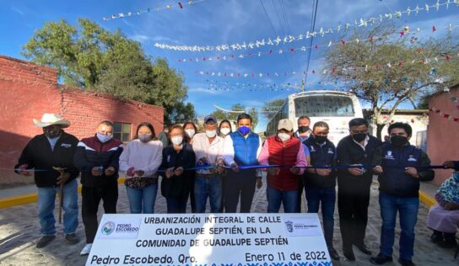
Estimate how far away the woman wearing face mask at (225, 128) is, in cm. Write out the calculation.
Edges: (224, 119), (224, 137)
Physical size ≈ 30.2 cm
Size in pixels = 137 − 119 = 18 px
Focal length ≈ 280 px
Depth = focal length × physical size / size in pixels = 280 × 30.2 / 18 = 469.8 cm
